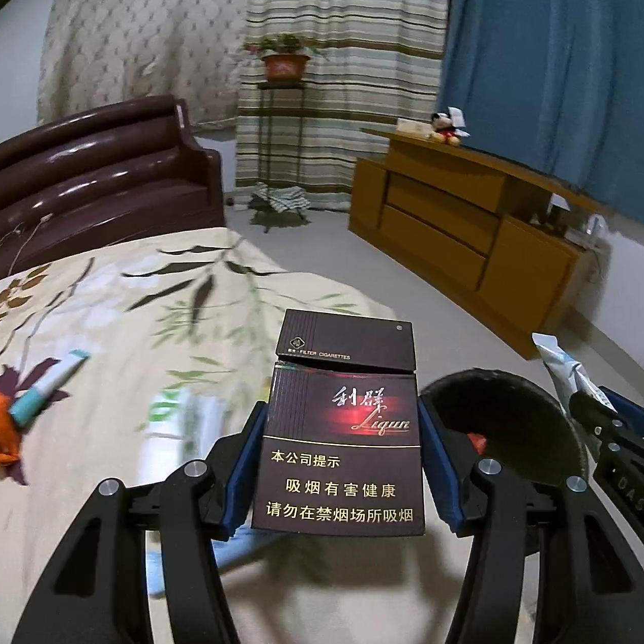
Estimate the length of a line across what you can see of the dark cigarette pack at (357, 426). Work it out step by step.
Real size ≈ 5.2 cm
Opposite edges: (267, 418), (418, 433)
Apparent size = √((418 − 267)² + (433 − 418)²) = 152 px
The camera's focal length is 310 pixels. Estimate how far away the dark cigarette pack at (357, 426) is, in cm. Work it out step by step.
Depth = focal length × real size ÷ apparent size = 310 × 5.2 ÷ 152 = 10.6 cm
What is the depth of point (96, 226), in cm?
111.5
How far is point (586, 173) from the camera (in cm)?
96.7
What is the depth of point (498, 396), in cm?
38.0
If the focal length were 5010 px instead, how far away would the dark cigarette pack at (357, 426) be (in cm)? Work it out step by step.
Depth = focal length × real size ÷ apparent size = 5010 × 5.2 ÷ 152 = 171.4 cm
